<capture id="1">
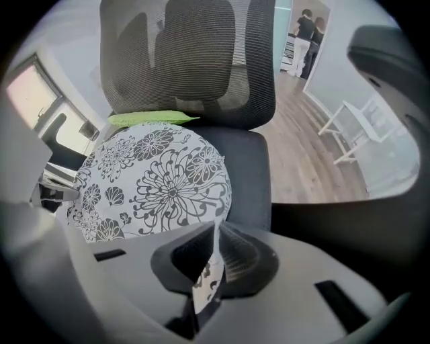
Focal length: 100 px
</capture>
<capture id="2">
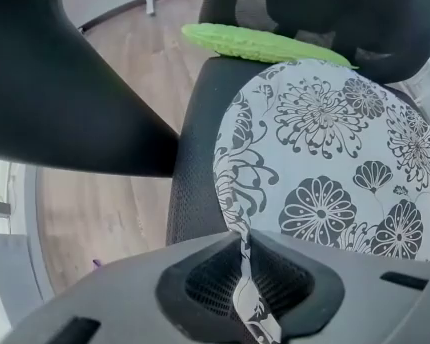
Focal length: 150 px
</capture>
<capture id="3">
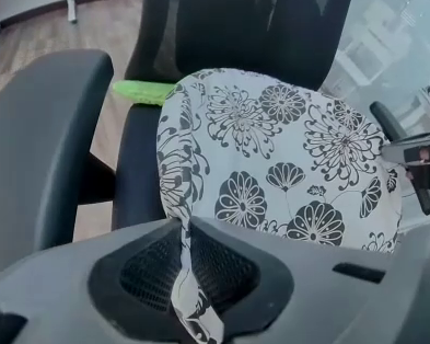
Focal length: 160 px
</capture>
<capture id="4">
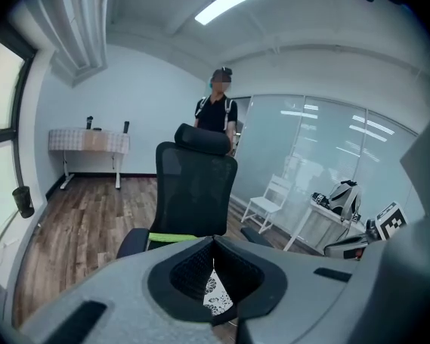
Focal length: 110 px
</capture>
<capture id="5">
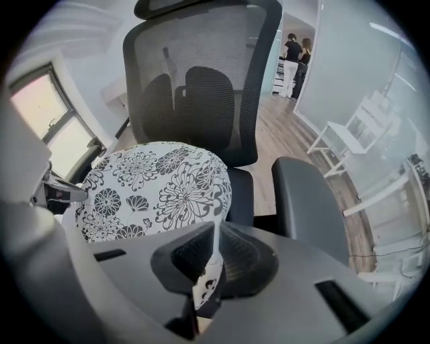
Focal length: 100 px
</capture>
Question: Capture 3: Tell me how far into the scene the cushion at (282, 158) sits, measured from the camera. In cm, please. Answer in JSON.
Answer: {"answer_cm": 22.0}

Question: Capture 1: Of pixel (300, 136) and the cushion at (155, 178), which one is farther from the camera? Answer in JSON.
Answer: {"answer": "pixel (300, 136)"}

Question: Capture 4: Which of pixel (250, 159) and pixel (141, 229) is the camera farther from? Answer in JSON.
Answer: {"answer": "pixel (250, 159)"}

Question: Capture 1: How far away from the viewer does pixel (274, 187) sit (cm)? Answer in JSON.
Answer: {"answer_cm": 58.5}

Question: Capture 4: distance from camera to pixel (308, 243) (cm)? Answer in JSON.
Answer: {"answer_cm": 134.4}

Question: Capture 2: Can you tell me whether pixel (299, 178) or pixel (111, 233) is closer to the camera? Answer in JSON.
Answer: {"answer": "pixel (299, 178)"}

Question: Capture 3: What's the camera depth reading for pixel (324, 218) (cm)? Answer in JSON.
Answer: {"answer_cm": 20.5}

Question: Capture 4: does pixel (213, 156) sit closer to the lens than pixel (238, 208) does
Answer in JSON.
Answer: {"answer": true}

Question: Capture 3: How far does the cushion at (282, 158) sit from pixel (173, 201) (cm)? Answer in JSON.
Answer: {"answer_cm": 16.1}

